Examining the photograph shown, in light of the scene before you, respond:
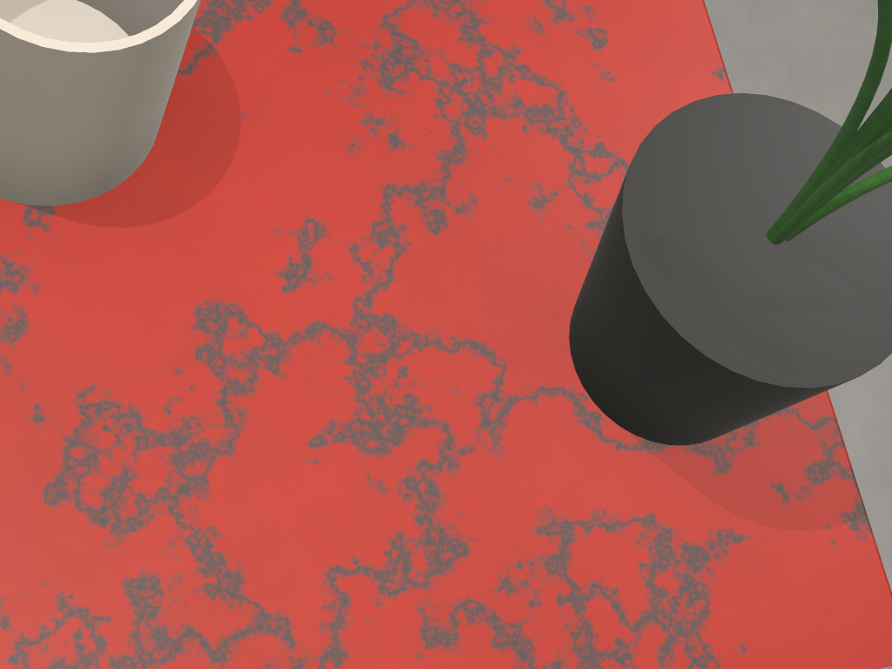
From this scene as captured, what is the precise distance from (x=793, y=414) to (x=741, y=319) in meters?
0.103

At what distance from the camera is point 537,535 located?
620 millimetres

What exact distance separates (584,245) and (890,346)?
4.84 inches

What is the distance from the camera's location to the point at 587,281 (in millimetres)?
625

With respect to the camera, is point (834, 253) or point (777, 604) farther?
point (777, 604)

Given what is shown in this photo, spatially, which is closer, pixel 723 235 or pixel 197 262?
pixel 723 235

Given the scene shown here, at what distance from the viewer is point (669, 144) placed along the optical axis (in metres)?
0.587

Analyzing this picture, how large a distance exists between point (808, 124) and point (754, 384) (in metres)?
0.088

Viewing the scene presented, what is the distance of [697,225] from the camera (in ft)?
1.899

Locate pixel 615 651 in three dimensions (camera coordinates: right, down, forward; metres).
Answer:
(0.051, 0.096, 0.612)

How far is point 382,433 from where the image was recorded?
2.031ft

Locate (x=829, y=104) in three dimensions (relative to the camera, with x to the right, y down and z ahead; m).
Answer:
(0.298, -0.179, 1.573)

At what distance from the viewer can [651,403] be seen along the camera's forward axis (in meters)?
0.613

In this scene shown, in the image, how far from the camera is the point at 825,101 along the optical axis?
1573 mm

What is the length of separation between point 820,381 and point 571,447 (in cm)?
9.6

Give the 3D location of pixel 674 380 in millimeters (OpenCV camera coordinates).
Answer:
(66, 13, 588)

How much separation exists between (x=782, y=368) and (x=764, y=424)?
0.094 meters

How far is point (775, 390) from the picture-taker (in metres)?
0.570

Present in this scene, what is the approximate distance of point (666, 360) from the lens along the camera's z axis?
58.1 cm

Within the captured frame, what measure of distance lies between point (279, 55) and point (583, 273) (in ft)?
0.401
